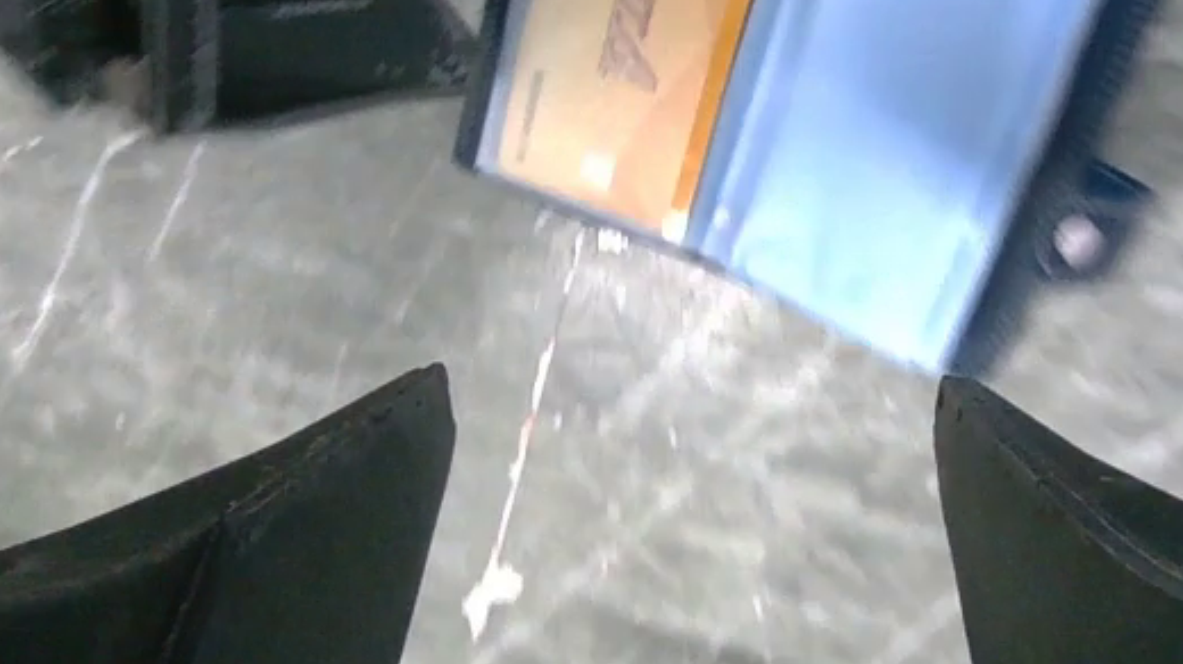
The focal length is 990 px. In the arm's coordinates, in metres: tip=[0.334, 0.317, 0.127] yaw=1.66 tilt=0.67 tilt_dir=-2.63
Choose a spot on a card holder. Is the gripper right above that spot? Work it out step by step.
Card holder: pixel (804, 67)
Spot straight below the gripper: (828, 245)
Gap right in the image ≈ -0.008 m
Gap up in the image ≈ 0.042 m
Image right, in the arm's axes = (cos(yaw), sin(yaw)) = (cos(1.66), sin(1.66)) = (-0.089, 0.996)
Image up, in the arm's axes = (-sin(yaw), cos(yaw)) = (-0.996, -0.089)
Move = gap right × image right + gap up × image up = -0.008 × (-0.089, 0.996) + 0.042 × (-0.996, -0.089) = (-0.041, -0.012) m
Goal = tip + move = (0.334, 0.317) + (-0.041, -0.012) = (0.293, 0.305) m
Length of the move = √((-0.041)² + (-0.012)²) = 0.043 m
Lined up (within 0.02 m)? 0.043 ≥ 0.02, so no
